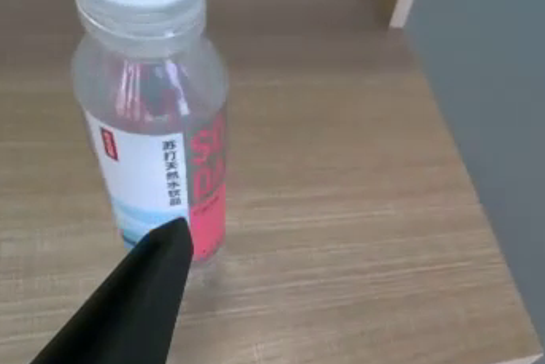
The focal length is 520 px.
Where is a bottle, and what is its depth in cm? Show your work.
Position in the image: (146, 69)
Opposite edges: (85, 118), (224, 118)
Span in the image = 224 - 85 = 139 px
Physical span ≈ 5.1 cm
Depth = focal length * physical span / span in the image = 520 * 5.1 / 139 = 19.1 cm
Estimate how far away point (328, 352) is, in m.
0.326
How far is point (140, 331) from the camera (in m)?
0.090
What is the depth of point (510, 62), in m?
1.713
